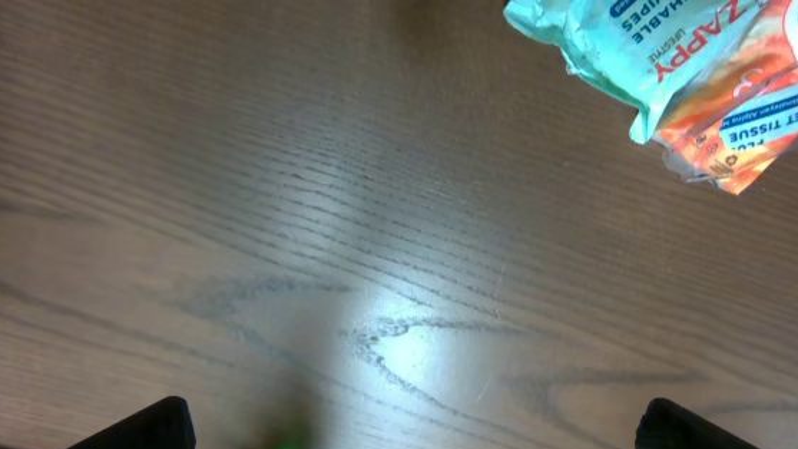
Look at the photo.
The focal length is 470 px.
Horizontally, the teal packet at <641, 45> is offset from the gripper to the right.
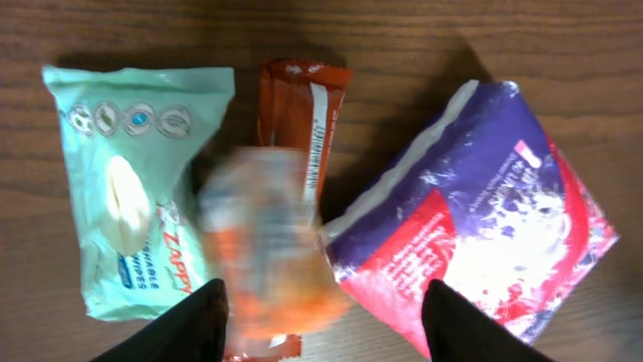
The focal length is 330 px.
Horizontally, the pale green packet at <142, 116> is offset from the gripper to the left.
